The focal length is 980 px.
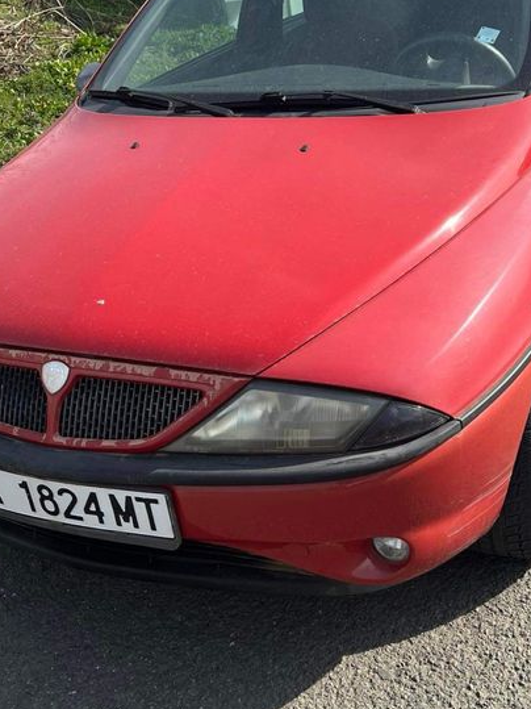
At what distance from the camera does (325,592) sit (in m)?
2.17

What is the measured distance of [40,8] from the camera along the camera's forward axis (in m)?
9.47

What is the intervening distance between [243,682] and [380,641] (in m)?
0.36

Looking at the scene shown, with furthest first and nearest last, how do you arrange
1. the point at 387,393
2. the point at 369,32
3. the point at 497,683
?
the point at 369,32 → the point at 497,683 → the point at 387,393

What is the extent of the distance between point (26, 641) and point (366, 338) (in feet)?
4.14

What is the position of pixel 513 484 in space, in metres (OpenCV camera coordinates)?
(0.62, 0.32, 2.44)

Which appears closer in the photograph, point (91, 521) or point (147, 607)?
point (91, 521)

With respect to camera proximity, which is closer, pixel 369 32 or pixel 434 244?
pixel 434 244

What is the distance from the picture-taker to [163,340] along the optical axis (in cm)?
209

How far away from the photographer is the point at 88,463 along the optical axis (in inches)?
83.3

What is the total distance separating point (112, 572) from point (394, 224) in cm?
104

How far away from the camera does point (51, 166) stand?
296 centimetres

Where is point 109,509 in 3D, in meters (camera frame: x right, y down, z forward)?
(-0.33, 0.33, 2.14)

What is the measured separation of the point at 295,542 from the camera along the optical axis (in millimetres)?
2091

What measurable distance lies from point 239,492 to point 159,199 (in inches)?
35.7

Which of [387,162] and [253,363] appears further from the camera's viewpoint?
[387,162]

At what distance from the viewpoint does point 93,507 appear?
7.05 feet

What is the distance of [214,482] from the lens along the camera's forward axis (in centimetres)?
202

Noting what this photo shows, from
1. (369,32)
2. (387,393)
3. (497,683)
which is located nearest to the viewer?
(387,393)

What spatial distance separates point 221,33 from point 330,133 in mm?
1042

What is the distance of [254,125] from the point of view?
2.88 m

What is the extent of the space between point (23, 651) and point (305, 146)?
4.99ft

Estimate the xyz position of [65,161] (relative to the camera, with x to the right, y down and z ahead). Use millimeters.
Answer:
(-607, -587, 2964)
